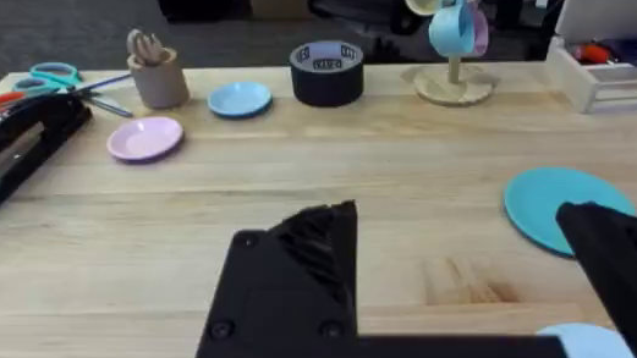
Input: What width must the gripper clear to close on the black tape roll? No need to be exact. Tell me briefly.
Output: Just about 4 inches.
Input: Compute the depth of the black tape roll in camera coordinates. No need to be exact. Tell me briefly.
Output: That's 21 inches.
